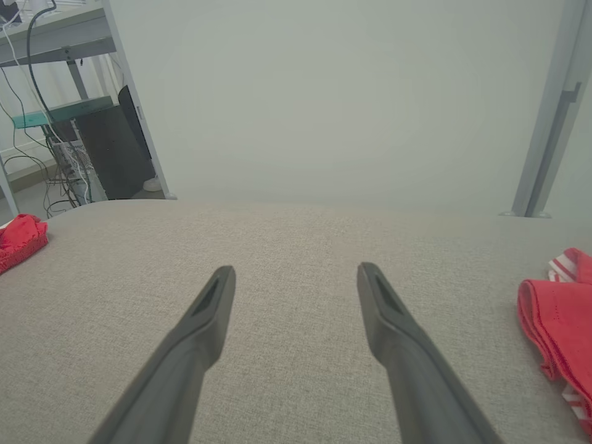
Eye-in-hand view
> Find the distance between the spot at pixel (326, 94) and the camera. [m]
0.709m
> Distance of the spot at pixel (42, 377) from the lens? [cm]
24.1cm
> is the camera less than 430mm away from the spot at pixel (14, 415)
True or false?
True
